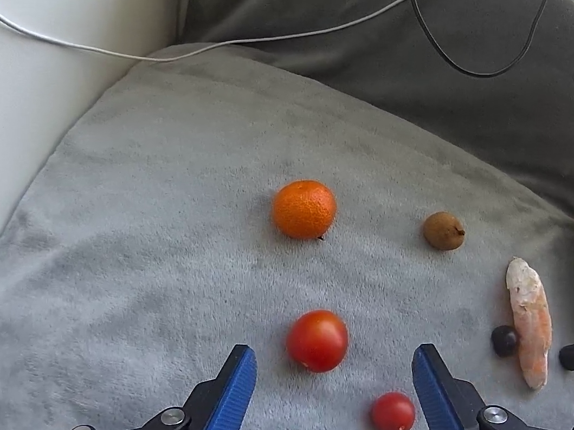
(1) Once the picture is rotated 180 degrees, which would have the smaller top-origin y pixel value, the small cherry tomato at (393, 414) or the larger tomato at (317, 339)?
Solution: the small cherry tomato
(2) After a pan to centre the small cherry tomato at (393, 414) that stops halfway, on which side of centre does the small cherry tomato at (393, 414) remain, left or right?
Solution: right
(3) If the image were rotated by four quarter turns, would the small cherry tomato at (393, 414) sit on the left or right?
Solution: right
